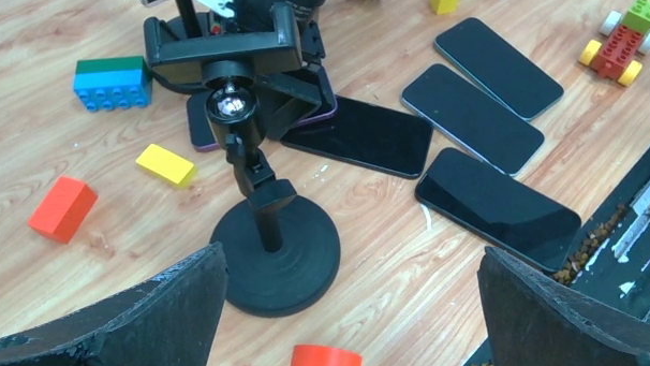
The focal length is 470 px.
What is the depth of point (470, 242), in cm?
41.9
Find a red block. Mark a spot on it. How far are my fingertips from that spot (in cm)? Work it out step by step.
Where the fingertips would meet: at (352, 254), depth ~ 14.9 cm
Red block: at (59, 216), depth ~ 38.4 cm
Forward = object depth - fingertip depth = 38.4 - 14.9 = 23.5 cm
Right of the fingertips ~ -24.7 cm
Down from the fingertips ~ -0.4 cm
Straight-line distance = sqrt(forward**2 + right**2 + down**2) = sqrt(23.5**2 + (-24.7)**2 + (-0.4)**2) = 34.1 cm
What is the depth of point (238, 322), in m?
0.373
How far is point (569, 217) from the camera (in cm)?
42.7
